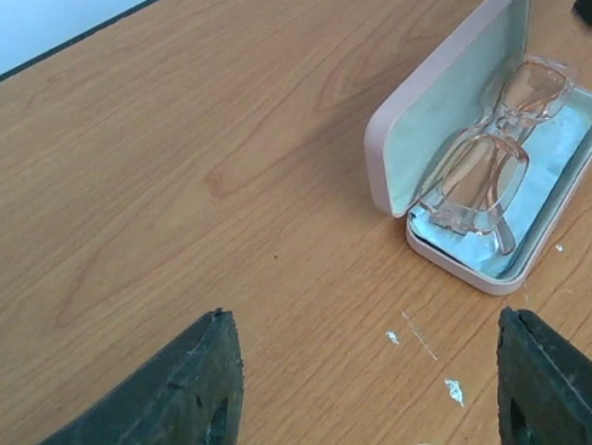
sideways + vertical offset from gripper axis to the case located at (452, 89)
1.8 inches to the right / 1.2 inches down
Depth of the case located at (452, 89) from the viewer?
around 12.0 inches
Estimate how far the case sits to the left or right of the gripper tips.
1.8 inches to the right
